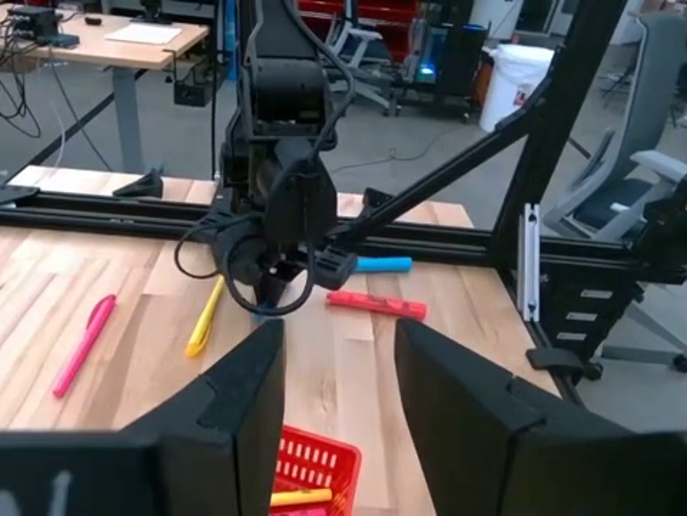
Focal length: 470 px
Relative to the jaws, the side-to-side position of the yellow marker at [198, 343] is 0.121 m to the left.
Along the gripper's pointing direction, the yellow marker at [198, 343] lies ahead of the fingertips by 0.337 m.
The red basket at [318, 463] lies roughly 0.295 m from the fingertips.
